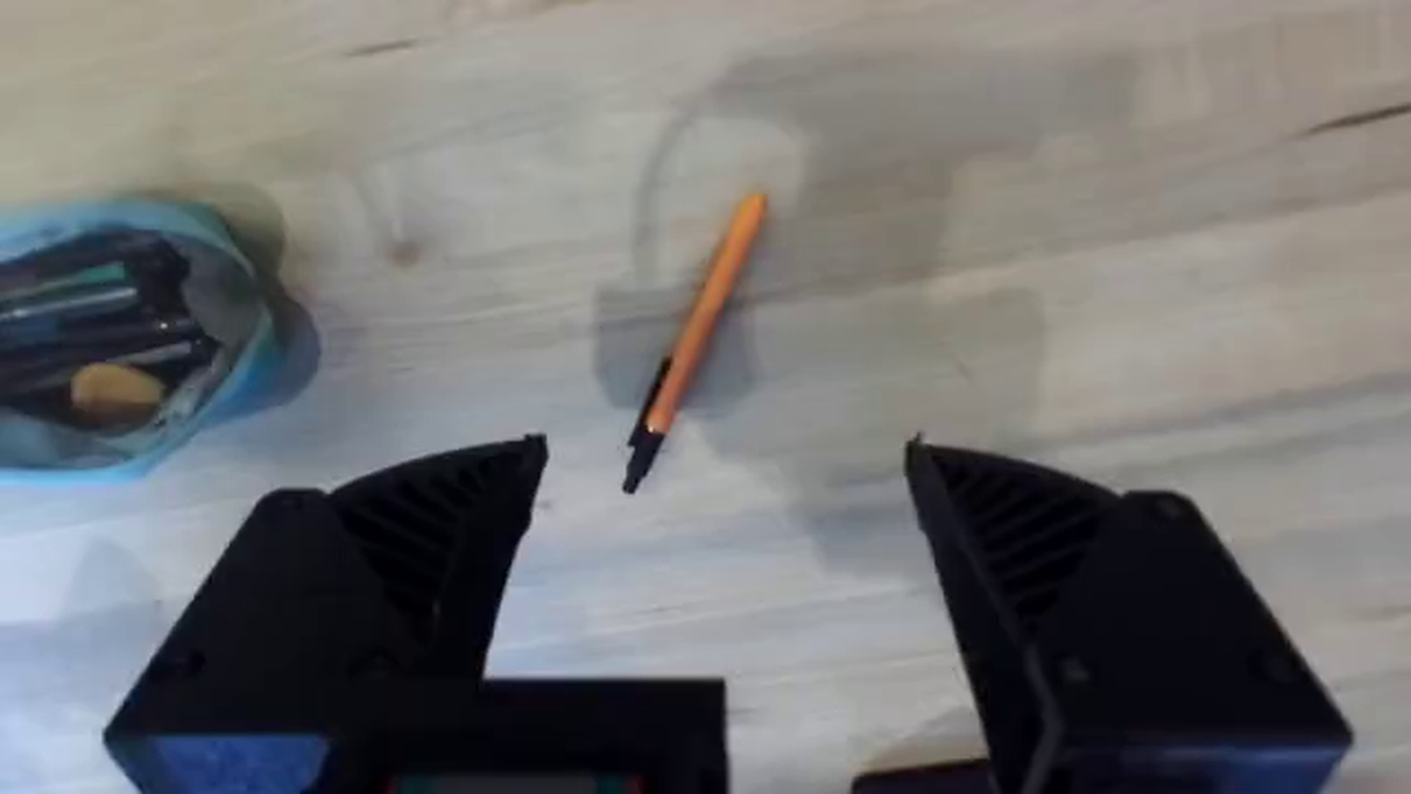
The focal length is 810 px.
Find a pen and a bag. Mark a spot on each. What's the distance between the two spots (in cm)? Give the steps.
Pen: at (695, 334), depth ≈ 34.9 cm
Bag: at (133, 331), depth ≈ 32.9 cm
Gap across the image ≈ 23.0 cm
Depth gap = 34.9 - 32.9 = 2.0 cm
Distance = √(gap across the image² + depth gap²) = √(23.0² + 2.0²) = 23.1 cm
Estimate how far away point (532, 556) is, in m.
0.39
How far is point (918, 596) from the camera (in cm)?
38.2
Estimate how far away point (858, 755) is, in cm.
40.2
